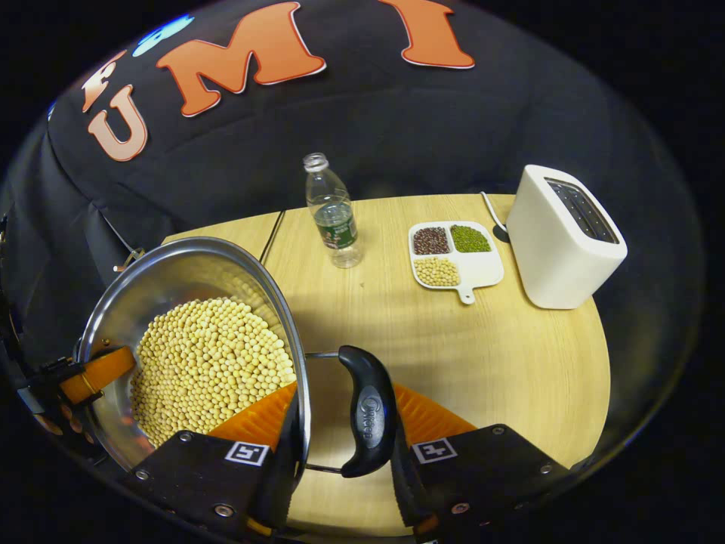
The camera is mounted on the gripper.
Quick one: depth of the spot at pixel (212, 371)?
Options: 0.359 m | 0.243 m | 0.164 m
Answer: 0.164 m
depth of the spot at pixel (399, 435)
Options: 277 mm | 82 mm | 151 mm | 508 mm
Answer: 82 mm
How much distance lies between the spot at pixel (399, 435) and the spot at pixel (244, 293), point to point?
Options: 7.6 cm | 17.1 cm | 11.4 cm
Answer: 17.1 cm
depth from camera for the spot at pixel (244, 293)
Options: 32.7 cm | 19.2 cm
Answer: 19.2 cm
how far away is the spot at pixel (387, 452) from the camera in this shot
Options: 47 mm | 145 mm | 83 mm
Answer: 83 mm
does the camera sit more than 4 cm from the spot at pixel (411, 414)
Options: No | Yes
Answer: Yes
